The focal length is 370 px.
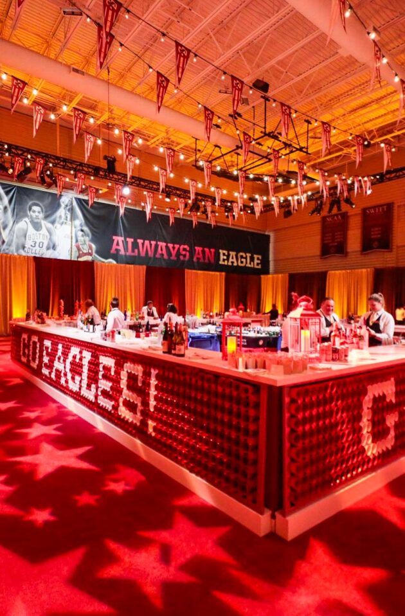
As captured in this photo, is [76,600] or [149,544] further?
[149,544]

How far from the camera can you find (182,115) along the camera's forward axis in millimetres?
9484

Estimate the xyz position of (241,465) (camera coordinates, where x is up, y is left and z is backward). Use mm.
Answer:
(-1035, -255, -2439)

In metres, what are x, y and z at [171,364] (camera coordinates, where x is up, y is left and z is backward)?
(-0.47, 0.25, -3.09)

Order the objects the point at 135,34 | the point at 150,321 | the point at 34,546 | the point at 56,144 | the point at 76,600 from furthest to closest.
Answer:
the point at 56,144 > the point at 150,321 > the point at 135,34 > the point at 34,546 > the point at 76,600

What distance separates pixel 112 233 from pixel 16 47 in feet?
21.4

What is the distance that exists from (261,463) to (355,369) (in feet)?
3.17

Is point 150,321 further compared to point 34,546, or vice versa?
point 150,321

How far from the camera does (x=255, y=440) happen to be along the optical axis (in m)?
2.38

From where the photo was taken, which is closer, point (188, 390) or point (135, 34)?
point (188, 390)

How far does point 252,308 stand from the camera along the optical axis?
1752 centimetres

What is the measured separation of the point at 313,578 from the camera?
196cm

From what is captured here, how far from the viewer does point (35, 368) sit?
6.09 m

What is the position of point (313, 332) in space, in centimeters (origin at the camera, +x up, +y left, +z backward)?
(-20, -89, -298)

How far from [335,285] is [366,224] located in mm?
2463

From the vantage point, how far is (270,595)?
1848 millimetres

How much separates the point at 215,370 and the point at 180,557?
1.12 meters

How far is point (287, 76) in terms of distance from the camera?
914cm

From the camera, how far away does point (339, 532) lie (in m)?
2.36

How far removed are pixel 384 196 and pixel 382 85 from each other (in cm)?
506

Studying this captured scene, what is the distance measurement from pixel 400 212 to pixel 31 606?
14079 mm

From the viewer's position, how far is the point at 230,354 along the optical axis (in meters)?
2.65

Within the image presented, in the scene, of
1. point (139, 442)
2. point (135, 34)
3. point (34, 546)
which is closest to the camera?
point (34, 546)
